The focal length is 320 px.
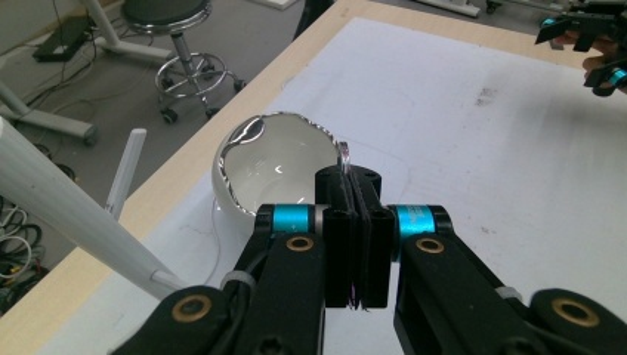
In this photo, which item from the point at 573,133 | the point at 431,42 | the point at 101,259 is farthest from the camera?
the point at 431,42

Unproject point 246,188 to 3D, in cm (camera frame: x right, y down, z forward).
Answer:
(-7.3, 1.2, 34.8)

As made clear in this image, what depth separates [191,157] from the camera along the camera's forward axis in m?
0.463

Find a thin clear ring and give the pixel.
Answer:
[343, 153]

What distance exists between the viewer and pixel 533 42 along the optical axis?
24.22 inches

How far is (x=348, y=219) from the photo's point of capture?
3.27 inches

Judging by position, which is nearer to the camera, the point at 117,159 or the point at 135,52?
the point at 117,159

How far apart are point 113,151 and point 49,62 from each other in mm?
874

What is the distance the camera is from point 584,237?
0.355 metres

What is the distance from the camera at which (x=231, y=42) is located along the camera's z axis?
5.846 ft

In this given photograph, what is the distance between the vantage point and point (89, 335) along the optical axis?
0.311 metres

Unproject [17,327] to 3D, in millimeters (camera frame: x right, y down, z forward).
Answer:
(-312, 158, 336)

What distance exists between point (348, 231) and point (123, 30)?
234.8cm

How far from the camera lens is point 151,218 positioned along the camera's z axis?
402 millimetres

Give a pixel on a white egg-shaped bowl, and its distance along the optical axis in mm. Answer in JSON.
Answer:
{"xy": [277, 167], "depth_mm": 367}

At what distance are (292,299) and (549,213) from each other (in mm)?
424

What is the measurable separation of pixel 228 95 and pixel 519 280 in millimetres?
1413

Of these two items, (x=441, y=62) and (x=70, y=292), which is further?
(x=441, y=62)

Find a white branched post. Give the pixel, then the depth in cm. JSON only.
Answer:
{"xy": [67, 215], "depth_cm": 13.8}

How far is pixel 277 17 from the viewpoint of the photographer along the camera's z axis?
1.939 meters
